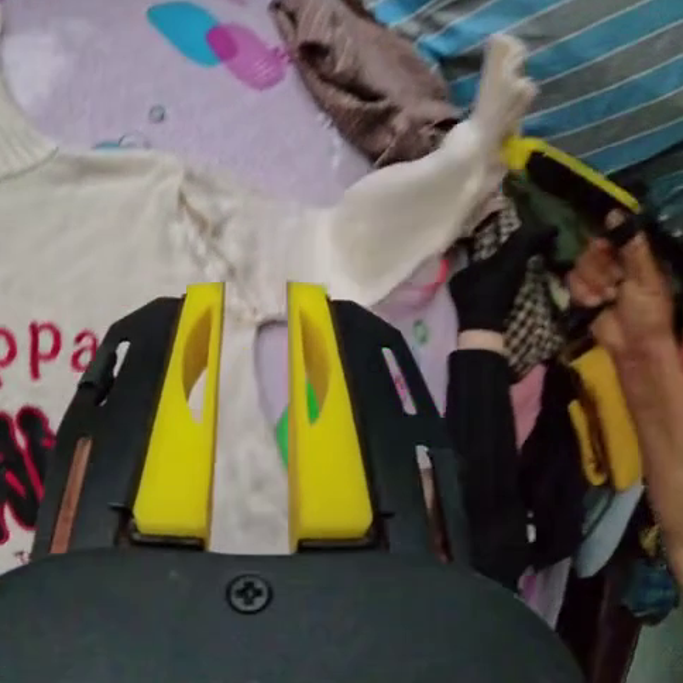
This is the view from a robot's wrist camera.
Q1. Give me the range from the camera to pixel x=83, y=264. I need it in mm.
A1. Roughly 228 millimetres from the viewpoint.

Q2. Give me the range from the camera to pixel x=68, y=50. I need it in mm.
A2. Roughly 229 millimetres from the viewpoint.

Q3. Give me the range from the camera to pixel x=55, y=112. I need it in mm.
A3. Roughly 220 millimetres from the viewpoint.

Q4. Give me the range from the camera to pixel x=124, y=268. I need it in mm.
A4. Roughly 251 millimetres from the viewpoint.

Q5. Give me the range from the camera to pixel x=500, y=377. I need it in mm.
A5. Roughly 538 millimetres from the viewpoint.

